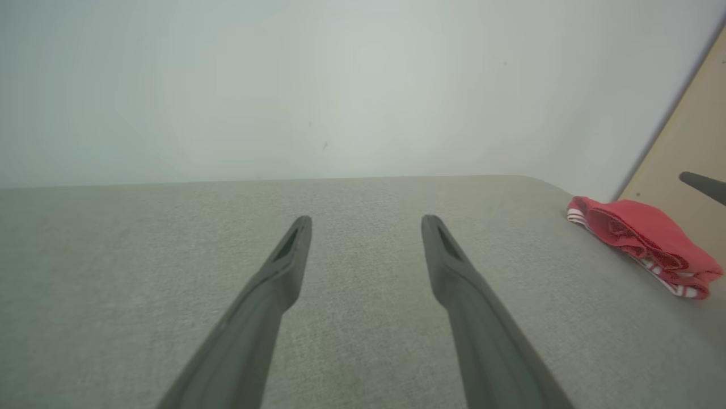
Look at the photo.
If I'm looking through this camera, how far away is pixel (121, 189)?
Around 0.274 metres.

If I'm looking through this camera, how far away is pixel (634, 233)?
Around 0.319 metres.

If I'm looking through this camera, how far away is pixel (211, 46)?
Around 0.372 metres.

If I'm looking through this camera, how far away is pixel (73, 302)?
Around 0.156 metres.

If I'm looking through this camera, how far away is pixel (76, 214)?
Around 0.227 metres.

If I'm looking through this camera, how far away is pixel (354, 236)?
Around 0.259 metres.

